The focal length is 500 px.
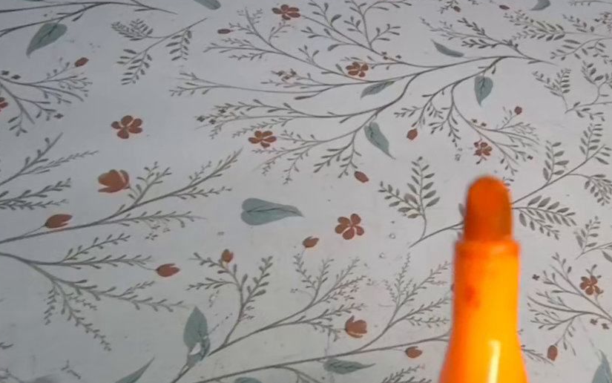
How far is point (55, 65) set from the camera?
0.385m

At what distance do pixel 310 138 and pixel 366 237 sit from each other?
0.080m

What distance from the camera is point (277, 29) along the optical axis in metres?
0.409

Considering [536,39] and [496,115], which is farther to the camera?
[536,39]

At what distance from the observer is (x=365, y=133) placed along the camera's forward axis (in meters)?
0.339

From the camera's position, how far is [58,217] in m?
0.308

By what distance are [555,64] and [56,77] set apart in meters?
0.338

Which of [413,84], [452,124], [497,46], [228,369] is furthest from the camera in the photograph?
[497,46]

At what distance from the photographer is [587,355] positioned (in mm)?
226

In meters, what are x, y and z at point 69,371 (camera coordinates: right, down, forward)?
(-0.098, 0.075, 0.252)

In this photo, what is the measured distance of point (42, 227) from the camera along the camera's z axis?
0.305 m

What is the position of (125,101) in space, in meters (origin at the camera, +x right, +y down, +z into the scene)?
(-0.099, -0.046, 0.363)

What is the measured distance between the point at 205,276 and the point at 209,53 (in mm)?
170

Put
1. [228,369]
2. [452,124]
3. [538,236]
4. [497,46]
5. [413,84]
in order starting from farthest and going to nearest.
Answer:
1. [497,46]
2. [413,84]
3. [452,124]
4. [538,236]
5. [228,369]

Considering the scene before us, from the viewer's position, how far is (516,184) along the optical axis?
0.304 metres

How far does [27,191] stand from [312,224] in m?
0.143

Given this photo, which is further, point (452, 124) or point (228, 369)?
point (452, 124)

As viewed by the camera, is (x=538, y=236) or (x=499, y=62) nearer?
(x=538, y=236)

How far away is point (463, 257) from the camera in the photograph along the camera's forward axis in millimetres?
55

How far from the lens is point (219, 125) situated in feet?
1.142

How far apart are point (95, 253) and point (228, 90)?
12.9 cm

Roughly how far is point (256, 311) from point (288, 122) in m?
0.129

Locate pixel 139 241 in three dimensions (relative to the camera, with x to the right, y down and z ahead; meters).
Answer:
(-0.079, 0.027, 0.295)
